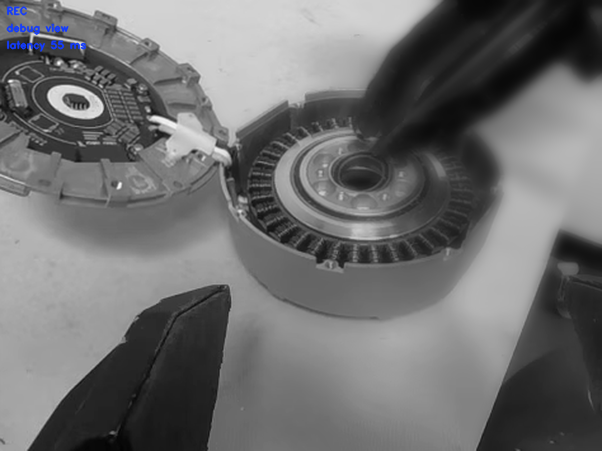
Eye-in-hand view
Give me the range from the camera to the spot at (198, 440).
83 millimetres
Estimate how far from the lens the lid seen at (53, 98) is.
149 millimetres
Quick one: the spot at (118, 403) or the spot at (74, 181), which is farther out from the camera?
The spot at (74, 181)
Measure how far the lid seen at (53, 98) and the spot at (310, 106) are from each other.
83 millimetres
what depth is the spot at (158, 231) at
169 millimetres
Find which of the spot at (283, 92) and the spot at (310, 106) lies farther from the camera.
The spot at (283, 92)
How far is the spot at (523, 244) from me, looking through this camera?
172 millimetres
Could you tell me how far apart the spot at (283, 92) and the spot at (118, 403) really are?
184 millimetres
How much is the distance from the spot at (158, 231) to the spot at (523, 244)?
125 millimetres
